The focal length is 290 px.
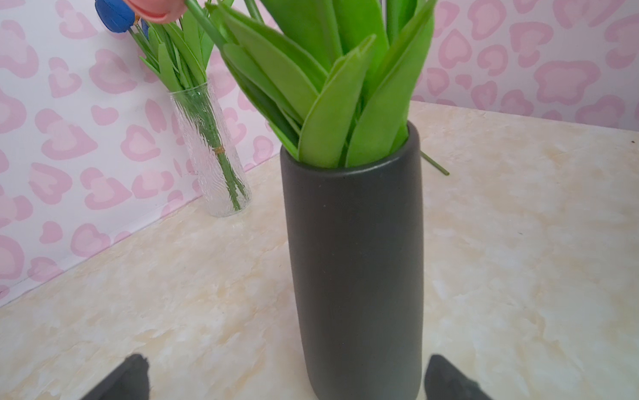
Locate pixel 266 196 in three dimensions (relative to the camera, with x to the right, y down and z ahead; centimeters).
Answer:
(-10.0, -0.6, 51.7)

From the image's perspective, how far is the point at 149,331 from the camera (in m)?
0.319

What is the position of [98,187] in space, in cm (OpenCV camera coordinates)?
(-37.9, -2.0, 44.9)

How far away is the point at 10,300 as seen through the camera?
394mm

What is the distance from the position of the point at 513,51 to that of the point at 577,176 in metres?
0.311

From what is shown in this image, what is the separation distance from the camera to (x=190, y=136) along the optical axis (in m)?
0.421

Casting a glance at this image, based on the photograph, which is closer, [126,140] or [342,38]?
[342,38]

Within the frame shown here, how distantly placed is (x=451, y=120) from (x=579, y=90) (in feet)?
0.668

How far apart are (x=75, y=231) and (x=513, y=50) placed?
88.2 cm

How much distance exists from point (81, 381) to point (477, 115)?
770 millimetres

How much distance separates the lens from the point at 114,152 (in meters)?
0.451

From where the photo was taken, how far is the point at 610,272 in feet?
1.066

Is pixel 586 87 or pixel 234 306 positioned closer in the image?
pixel 234 306

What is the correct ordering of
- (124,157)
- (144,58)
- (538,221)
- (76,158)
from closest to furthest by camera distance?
(144,58) → (538,221) → (76,158) → (124,157)

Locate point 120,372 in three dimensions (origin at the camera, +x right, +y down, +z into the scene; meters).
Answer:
(-0.057, 0.046, 0.075)

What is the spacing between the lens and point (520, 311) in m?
0.300

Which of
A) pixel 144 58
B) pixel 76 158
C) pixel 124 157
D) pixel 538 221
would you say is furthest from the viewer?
pixel 124 157

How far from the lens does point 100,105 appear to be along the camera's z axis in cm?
41.9

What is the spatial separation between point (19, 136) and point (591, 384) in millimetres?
685

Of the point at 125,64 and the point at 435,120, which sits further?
the point at 435,120

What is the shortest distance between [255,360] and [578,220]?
1.320ft

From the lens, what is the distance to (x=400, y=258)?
5.96 inches

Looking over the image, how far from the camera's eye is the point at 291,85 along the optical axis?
11.4 cm
